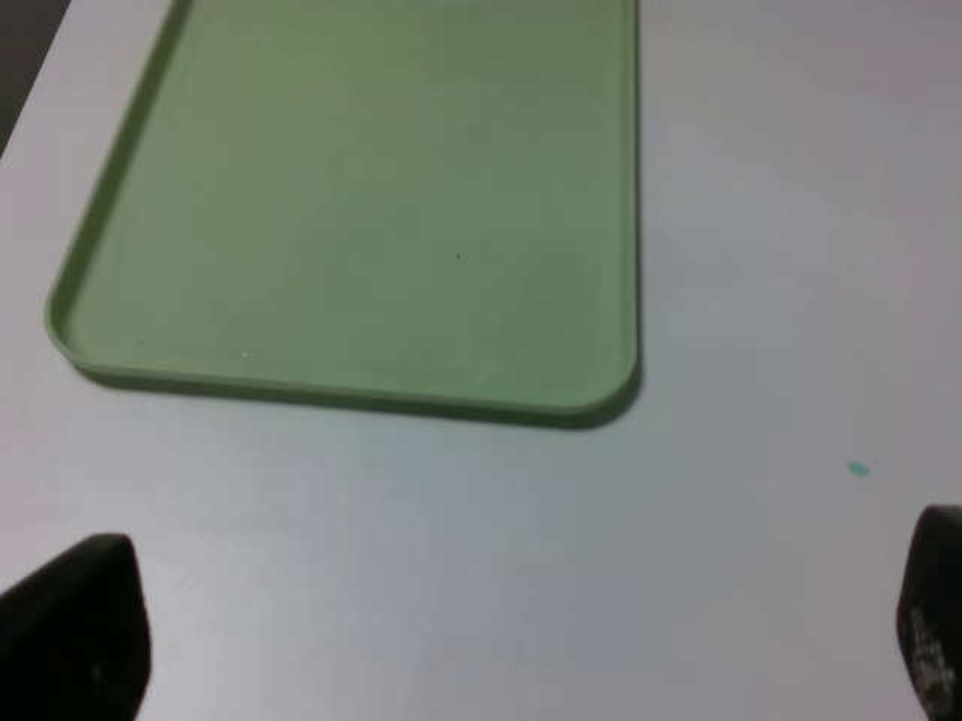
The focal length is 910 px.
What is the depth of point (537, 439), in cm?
38.2
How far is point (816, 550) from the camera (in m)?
0.360
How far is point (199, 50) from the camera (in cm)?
50.2
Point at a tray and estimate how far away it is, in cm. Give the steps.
Position in the image: (366, 203)
Endpoints: (87, 211), (636, 211)
Size in the image = 636 - 87 = 549 px
Actual size ~ 26.1 cm
Distance = focal length * actual size / size in the image = 910 * 26.1 / 549 = 43.3 cm
